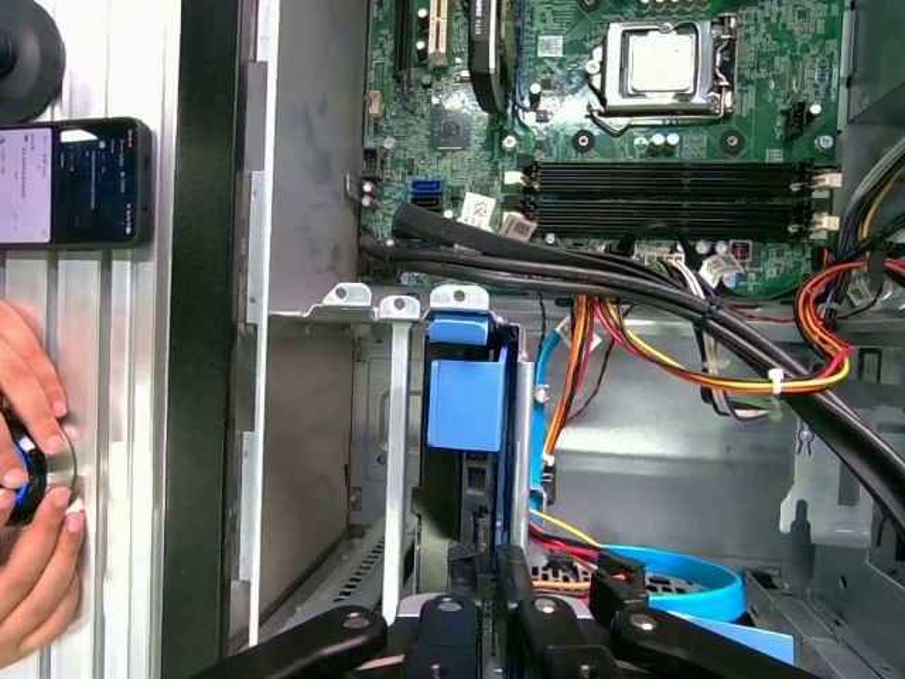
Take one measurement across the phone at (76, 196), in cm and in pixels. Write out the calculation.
Real size ≈ 7.9 cm
Edge pixels: (75, 121), (77, 248)
Apparent size = √((77 - 75)² + (248 - 121)²) = 127 px
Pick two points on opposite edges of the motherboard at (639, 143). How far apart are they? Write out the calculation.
Real size ≈ 24.4 cm
Edge pixels: (364, 137), (836, 149)
Apparent size = √((836 - 364)² + (149 - 137)²) = 472 px
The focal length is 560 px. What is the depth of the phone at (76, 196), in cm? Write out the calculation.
Depth = focal length × real size / apparent size = 560 × 7.9 / 127 = 34.8 cm
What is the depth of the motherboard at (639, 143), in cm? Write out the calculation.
Depth = focal length × real size / apparent size = 560 × 24.4 / 472 = 28.9 cm
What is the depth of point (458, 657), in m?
0.09
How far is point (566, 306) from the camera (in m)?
0.29
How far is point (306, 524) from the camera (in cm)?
25.2
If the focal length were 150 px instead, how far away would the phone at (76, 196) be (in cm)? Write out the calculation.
Depth = focal length × real size / apparent size = 150 × 7.9 / 127 = 9.3 cm
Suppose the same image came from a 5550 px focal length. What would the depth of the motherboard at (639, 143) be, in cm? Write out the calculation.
Depth = focal length × real size / apparent size = 5550 × 24.4 / 472 = 286.9 cm
